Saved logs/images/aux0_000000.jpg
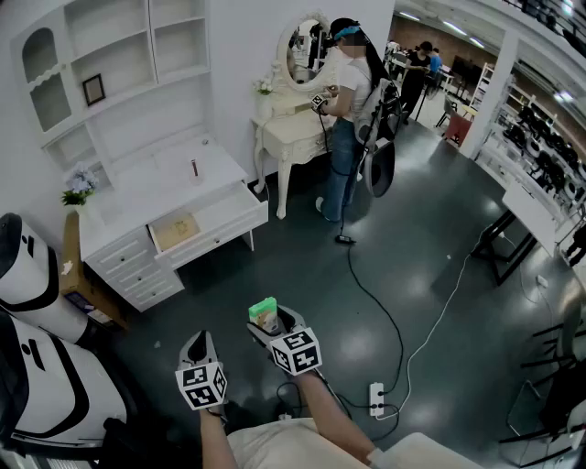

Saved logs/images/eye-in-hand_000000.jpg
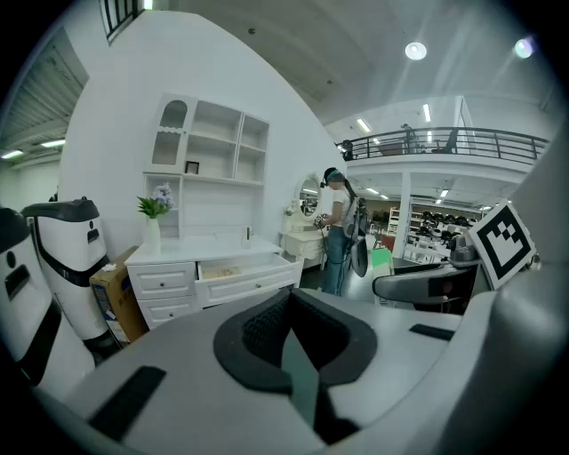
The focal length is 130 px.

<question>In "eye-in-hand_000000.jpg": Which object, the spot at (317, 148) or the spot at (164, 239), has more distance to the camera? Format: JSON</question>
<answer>{"answer": "spot at (317, 148)"}</answer>
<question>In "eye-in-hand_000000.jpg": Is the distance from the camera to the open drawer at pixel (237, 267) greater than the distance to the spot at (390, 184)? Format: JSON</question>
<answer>{"answer": false}</answer>
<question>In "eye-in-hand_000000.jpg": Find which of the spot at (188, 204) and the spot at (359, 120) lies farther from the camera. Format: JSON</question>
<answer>{"answer": "spot at (359, 120)"}</answer>
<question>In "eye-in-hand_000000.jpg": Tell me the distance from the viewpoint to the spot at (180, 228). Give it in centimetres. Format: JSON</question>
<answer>{"answer_cm": 86}</answer>
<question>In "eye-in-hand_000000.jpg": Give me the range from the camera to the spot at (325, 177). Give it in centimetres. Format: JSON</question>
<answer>{"answer_cm": 150}</answer>
